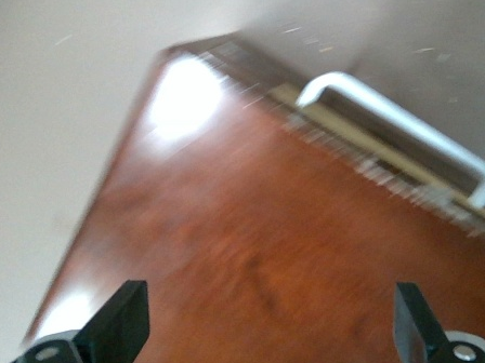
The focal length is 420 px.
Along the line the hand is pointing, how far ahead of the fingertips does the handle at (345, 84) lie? Along the tool axis, the handle at (345, 84) sits beyond the tool tip by 19.3 centimeters.
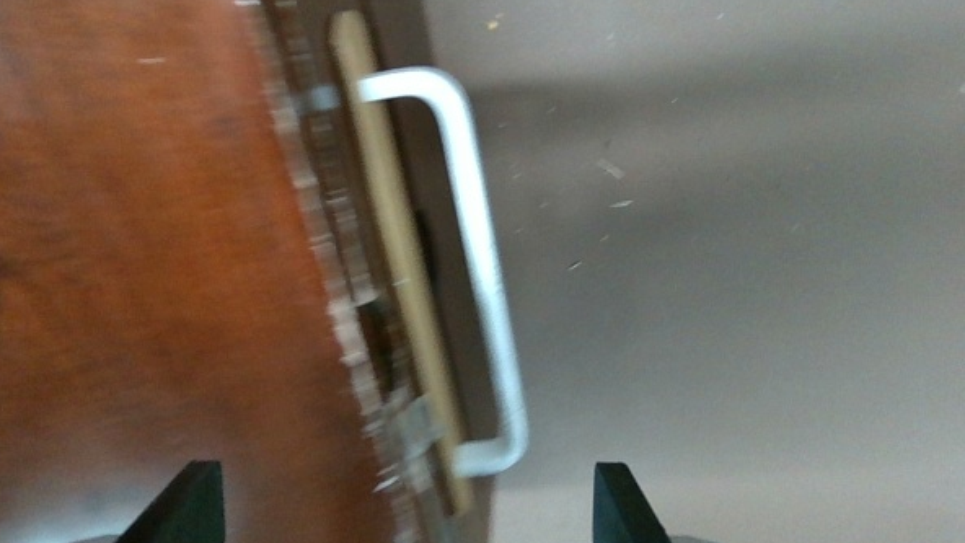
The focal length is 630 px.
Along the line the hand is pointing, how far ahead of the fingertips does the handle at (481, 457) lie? Along the tool axis, the handle at (481, 457) sits beyond the tool tip by 9.1 centimeters.
